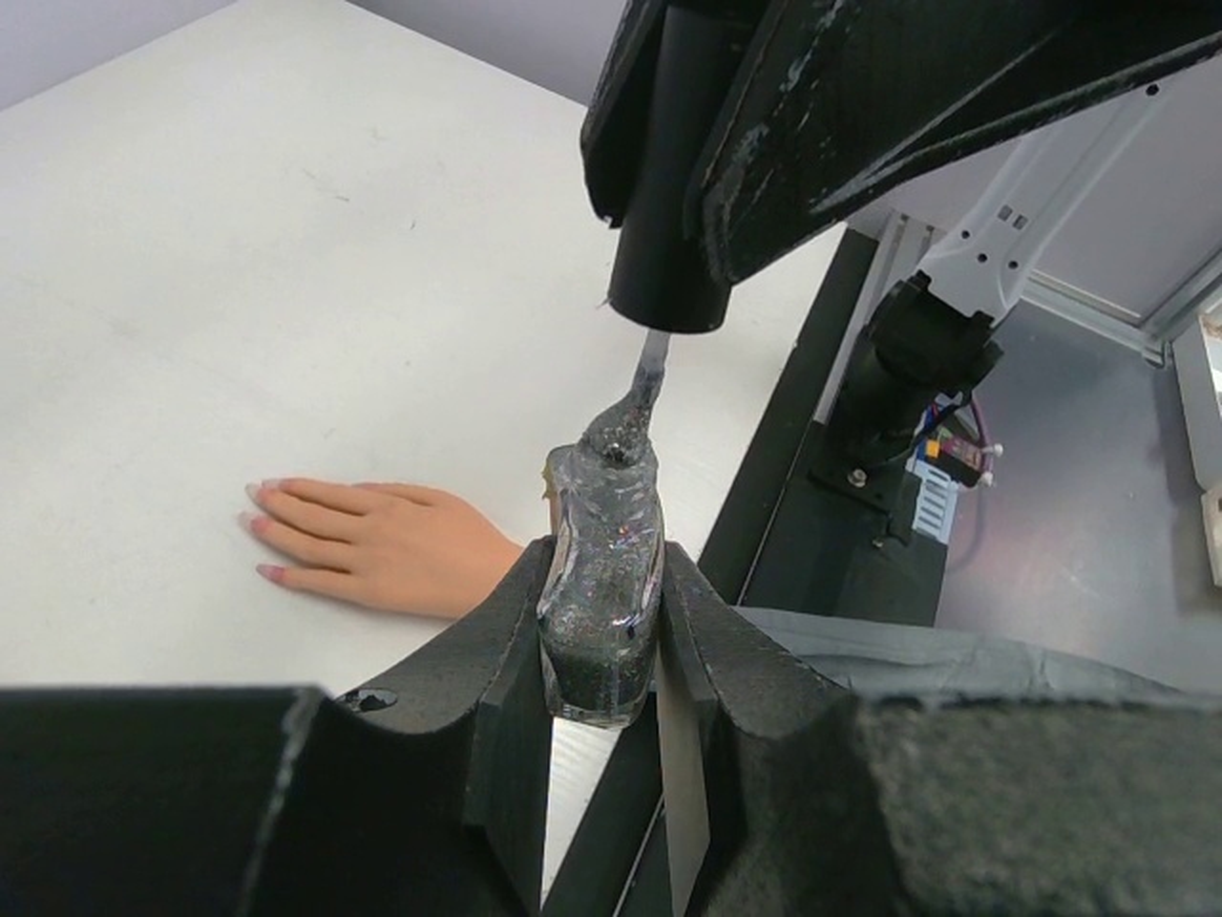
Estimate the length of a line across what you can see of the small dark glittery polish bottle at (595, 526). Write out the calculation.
Physical size ~ 1.8 cm
Edge pixels: (551, 524), (664, 530)
Apparent size = sqrt((664 - 551)**2 + (530 - 524)**2) = 113 px
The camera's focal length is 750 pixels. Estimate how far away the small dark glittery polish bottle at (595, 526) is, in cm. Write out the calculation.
Distance = focal length * physical size / apparent size = 750 * 1.8 / 113 = 11.9 cm
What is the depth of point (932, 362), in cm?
50.1
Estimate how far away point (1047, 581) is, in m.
0.56
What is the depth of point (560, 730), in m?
0.44
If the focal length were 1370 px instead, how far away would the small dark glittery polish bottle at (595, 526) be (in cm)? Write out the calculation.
Distance = focal length * physical size / apparent size = 1370 * 1.8 / 113 = 21.8 cm
